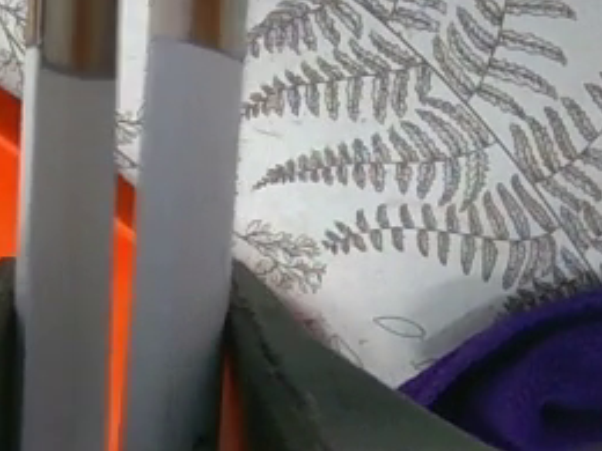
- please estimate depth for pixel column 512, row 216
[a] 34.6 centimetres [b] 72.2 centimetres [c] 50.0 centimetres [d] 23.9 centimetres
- d
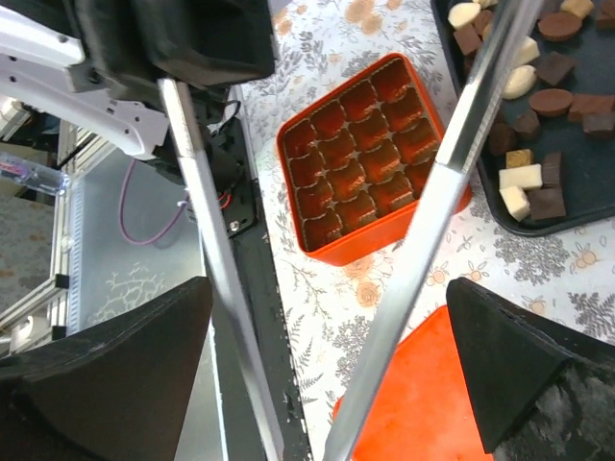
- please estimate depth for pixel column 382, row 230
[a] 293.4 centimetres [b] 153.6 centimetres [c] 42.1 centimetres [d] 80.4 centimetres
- c
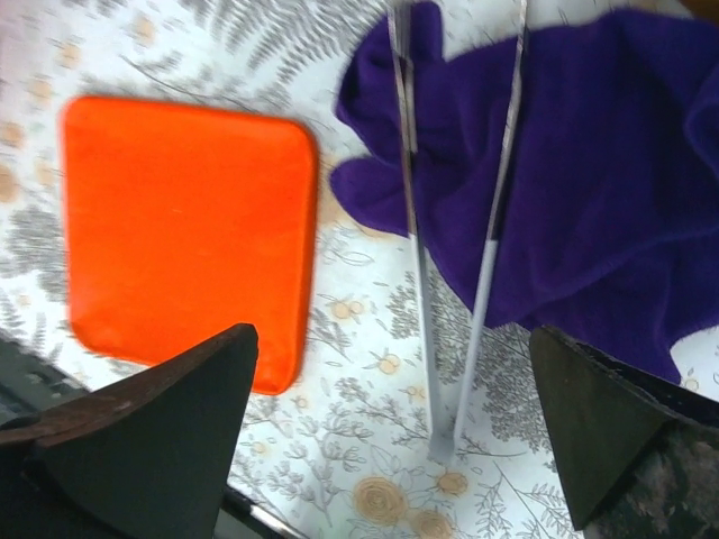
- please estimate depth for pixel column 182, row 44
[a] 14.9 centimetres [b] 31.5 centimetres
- b
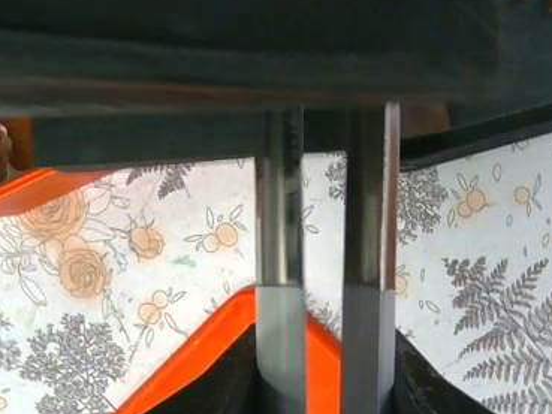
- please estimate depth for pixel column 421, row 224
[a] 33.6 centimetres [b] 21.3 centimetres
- a
